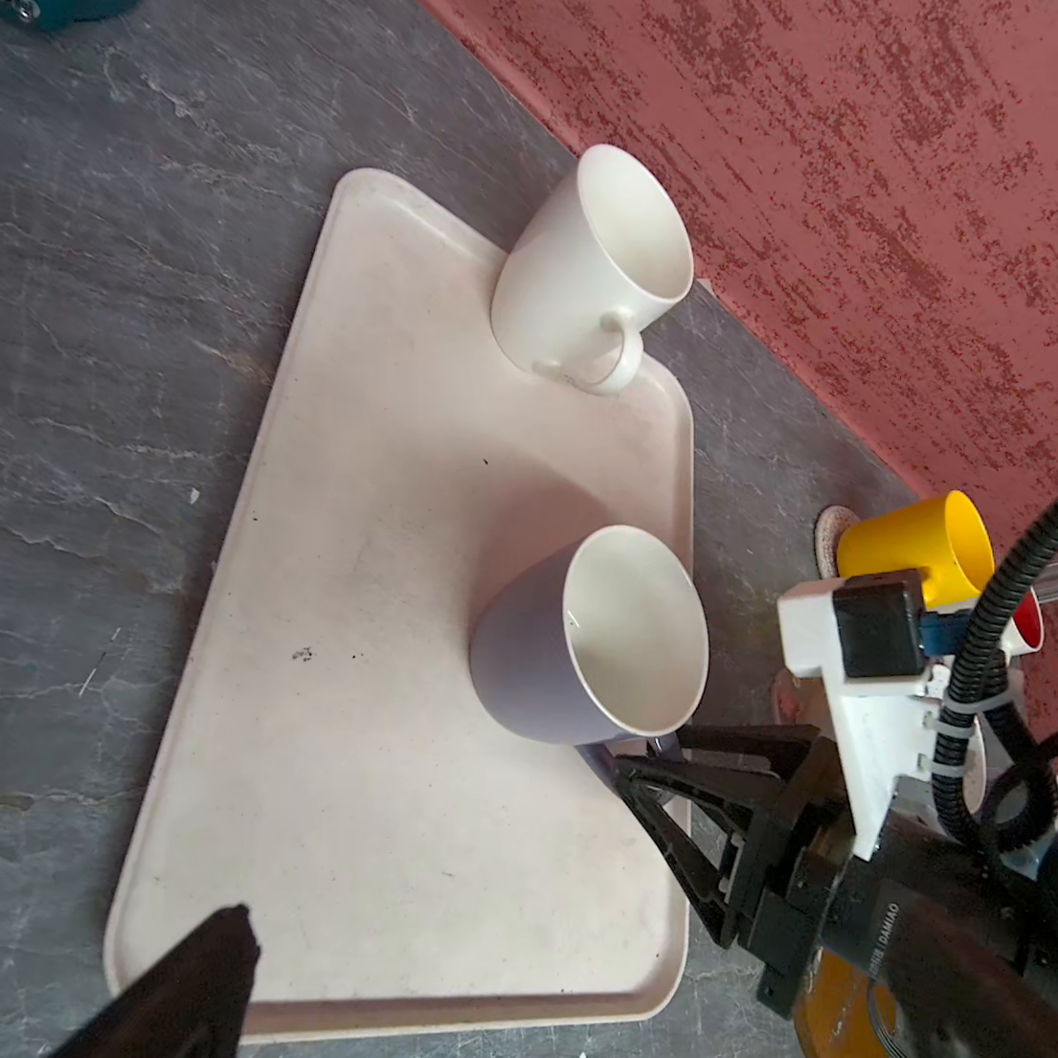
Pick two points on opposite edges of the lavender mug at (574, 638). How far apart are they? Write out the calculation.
Physical size: about 11.6 cm
Edges: (469, 652), (704, 621)
Apparent size = sqrt((704 - 469)^2 + (652 - 621)^2) = 237 px
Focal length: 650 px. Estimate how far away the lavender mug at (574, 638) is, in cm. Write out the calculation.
Depth = focal length * physical size / apparent size = 650 * 11.6 / 237 = 31.8 cm
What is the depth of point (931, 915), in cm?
8.8
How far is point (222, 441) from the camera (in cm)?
27.9
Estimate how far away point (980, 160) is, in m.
0.468
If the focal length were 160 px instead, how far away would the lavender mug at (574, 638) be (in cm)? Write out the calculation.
Depth = focal length * physical size / apparent size = 160 * 11.6 / 237 = 7.8 cm
